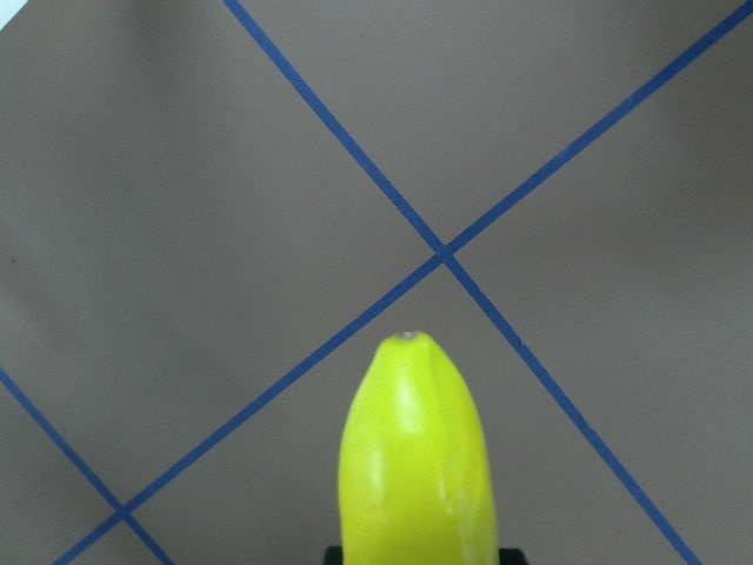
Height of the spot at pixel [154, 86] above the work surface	0.0 cm
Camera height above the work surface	46.7 cm
